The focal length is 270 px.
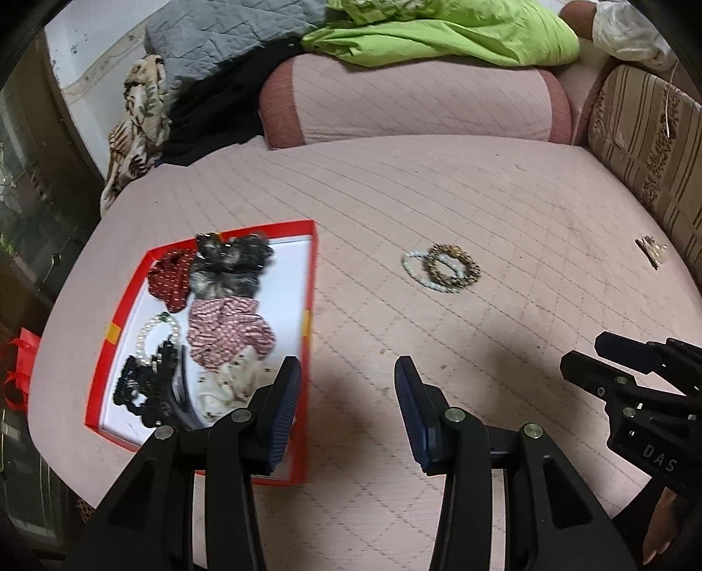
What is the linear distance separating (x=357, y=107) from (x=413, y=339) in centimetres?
50.4

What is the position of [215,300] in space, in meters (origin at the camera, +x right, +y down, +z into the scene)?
(-0.124, 0.006, 0.229)

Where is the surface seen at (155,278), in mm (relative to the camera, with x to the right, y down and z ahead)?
(-227, -18, 257)

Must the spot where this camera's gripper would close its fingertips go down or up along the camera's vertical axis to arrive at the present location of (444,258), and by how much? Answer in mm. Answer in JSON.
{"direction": "up", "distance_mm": 73}

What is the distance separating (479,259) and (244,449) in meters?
0.28

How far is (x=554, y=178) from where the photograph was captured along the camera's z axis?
352mm

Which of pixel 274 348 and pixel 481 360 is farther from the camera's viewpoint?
pixel 274 348

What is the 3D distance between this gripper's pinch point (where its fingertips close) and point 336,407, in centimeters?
8.8

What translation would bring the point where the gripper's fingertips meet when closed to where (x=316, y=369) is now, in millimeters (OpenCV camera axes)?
(-27, 29, 91)

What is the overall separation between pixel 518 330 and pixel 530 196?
24.6 centimetres

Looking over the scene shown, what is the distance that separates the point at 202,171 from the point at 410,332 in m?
0.55

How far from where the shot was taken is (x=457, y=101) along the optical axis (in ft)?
1.47

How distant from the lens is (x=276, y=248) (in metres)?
0.31

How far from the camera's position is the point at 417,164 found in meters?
0.40

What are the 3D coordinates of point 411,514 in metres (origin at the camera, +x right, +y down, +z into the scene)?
(0.044, 0.157, 0.141)

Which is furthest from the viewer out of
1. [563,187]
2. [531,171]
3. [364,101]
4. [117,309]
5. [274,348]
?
[364,101]

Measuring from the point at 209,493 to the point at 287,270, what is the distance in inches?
10.03

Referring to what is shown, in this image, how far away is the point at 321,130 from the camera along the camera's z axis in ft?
1.69

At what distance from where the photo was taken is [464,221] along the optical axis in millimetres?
311

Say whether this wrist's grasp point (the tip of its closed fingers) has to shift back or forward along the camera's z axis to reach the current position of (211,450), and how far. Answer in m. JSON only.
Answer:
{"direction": "back", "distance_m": 0.071}

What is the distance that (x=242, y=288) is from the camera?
0.25 meters

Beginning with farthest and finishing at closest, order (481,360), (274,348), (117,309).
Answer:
(117,309), (274,348), (481,360)

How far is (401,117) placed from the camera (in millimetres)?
488

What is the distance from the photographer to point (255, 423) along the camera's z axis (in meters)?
0.08

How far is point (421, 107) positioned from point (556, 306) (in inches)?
19.08

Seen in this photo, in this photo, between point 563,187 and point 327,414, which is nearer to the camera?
point 327,414

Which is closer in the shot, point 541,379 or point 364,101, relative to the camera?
point 541,379
